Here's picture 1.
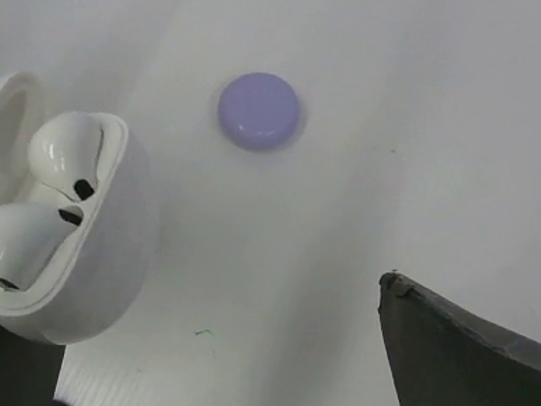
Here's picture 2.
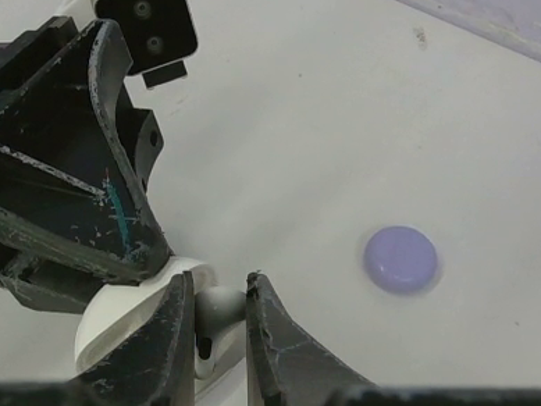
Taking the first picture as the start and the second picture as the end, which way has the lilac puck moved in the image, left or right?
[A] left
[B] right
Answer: B
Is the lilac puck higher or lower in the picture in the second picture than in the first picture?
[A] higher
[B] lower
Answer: B
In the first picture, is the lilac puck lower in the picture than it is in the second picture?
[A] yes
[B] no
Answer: B
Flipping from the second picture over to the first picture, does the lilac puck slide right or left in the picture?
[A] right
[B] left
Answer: B
